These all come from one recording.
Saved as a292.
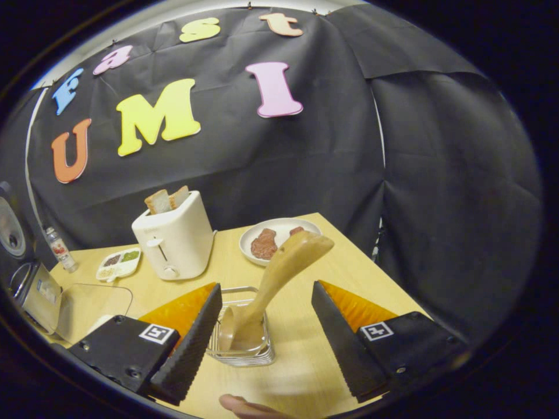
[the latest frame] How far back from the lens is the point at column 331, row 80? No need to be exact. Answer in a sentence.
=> It's about 59 cm away.
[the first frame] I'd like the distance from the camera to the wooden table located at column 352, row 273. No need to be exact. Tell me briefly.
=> Maybe 33 cm.
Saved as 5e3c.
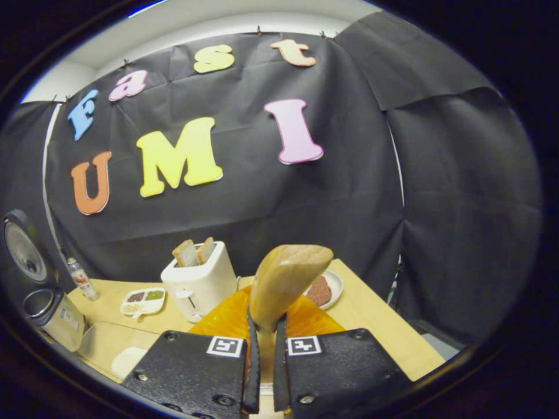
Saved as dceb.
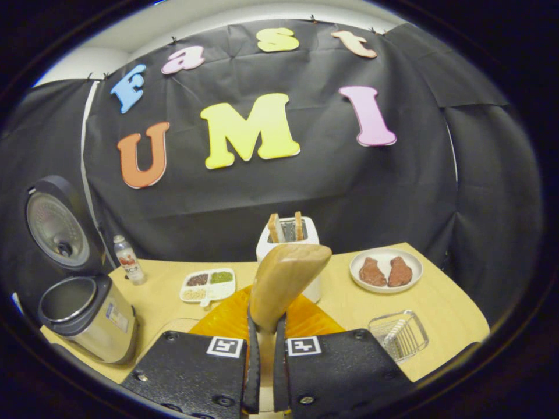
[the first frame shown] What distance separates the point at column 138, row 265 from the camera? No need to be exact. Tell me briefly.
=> Maybe 40 cm.
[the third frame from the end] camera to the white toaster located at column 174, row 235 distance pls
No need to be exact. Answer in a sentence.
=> It's roughly 31 cm from the lens.
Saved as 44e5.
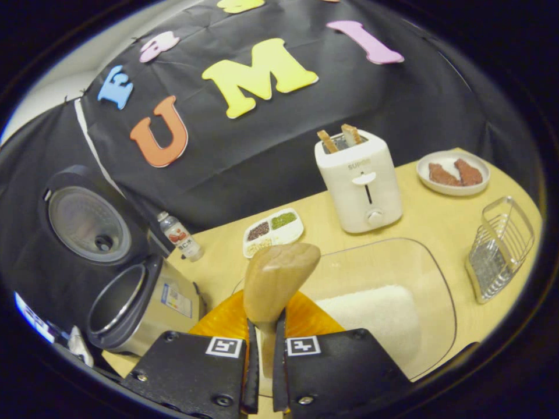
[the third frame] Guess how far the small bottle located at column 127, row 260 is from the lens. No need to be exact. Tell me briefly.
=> Looks like 41 cm.
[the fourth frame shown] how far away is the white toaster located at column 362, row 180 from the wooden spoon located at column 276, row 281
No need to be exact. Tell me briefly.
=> About 25 cm apart.
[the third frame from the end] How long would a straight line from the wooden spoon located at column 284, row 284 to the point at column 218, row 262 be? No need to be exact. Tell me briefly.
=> Best guess: 36 cm.
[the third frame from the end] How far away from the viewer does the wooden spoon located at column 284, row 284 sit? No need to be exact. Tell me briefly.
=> Roughly 8 cm from the viewpoint.
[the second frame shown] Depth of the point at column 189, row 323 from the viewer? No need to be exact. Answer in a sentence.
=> That's 34 cm.
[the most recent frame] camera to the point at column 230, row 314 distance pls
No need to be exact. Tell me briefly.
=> Maybe 9 cm.
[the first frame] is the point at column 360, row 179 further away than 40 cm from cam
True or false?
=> true
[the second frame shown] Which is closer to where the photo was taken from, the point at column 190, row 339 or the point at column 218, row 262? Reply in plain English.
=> The point at column 190, row 339, by the look of it.
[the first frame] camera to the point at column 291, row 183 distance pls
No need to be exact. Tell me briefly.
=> Estimated at 70 cm.
